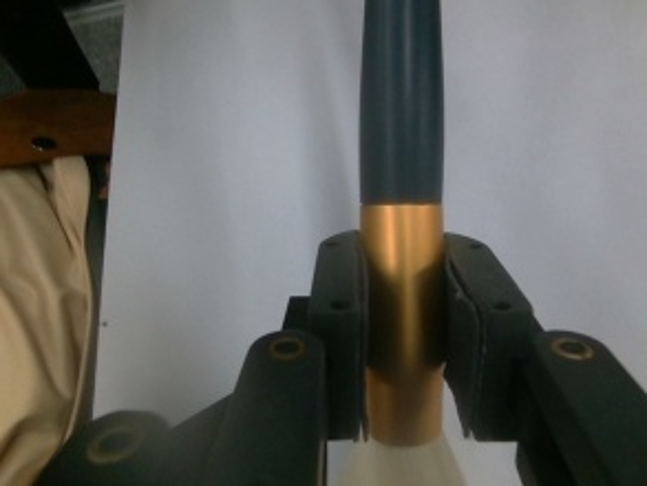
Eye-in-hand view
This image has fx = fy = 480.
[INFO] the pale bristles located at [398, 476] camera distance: 14.0 cm
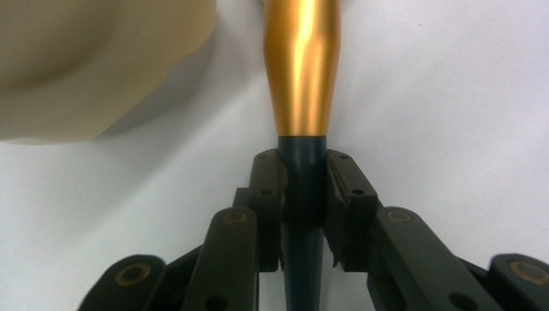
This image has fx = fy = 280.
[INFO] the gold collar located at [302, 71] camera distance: 7.4 cm
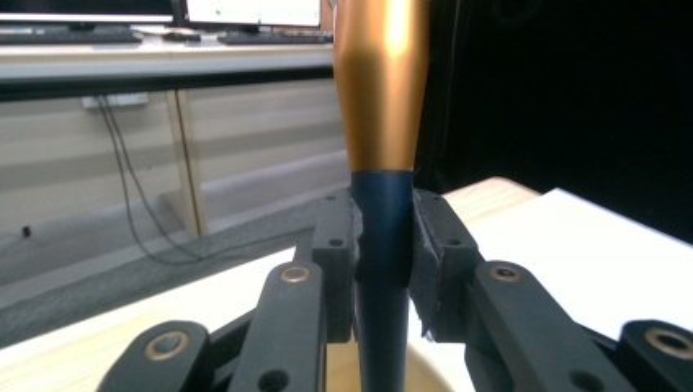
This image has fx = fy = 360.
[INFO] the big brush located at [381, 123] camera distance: 8.0 cm
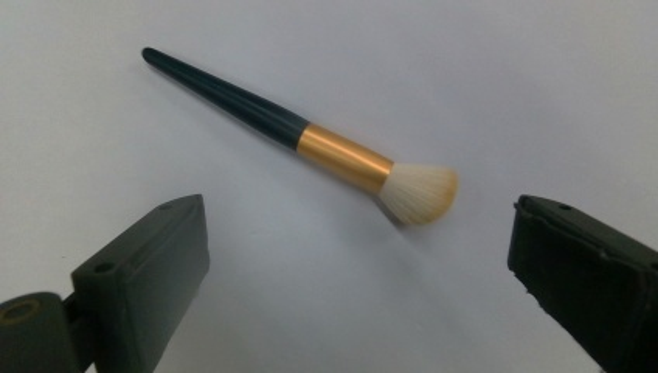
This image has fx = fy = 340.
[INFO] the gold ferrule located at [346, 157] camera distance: 16.0 cm
